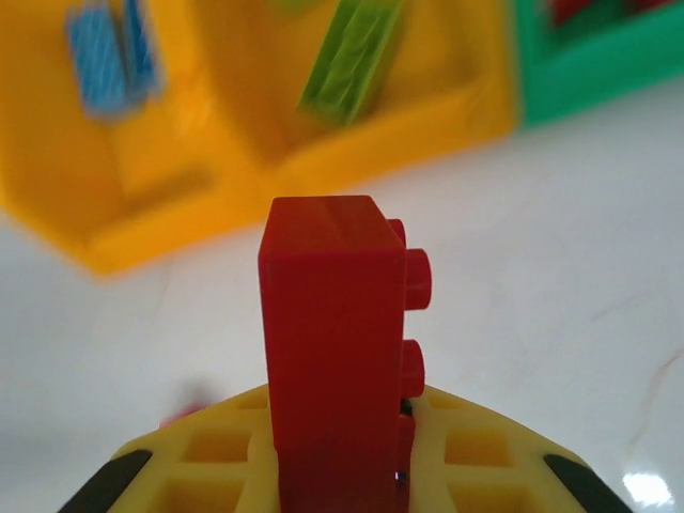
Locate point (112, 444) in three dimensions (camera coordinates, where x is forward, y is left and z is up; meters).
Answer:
(0.282, 0.154, -0.127)

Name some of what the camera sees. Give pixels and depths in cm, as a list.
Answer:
- red lego (332, 342): 5.7 cm
- green bin (599, 64): 15.9 cm

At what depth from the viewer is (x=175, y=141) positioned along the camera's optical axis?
26.2 centimetres

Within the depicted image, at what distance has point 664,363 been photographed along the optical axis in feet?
0.621

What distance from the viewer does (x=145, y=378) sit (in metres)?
0.274

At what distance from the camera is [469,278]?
214 millimetres

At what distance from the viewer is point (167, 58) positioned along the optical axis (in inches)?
6.81

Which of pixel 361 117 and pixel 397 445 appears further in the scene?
pixel 361 117

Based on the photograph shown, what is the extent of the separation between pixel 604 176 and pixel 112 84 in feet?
0.907

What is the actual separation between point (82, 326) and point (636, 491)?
336 millimetres

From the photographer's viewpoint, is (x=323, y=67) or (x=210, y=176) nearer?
(x=323, y=67)

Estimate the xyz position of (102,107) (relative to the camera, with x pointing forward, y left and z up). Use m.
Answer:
(0.258, 0.148, 0.093)

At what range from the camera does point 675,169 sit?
0.188m

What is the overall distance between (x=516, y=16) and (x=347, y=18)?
0.303ft

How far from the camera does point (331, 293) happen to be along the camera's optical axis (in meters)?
0.054

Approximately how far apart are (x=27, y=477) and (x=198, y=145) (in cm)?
29.7

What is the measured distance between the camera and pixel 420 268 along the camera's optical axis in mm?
62

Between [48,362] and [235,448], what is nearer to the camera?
[235,448]
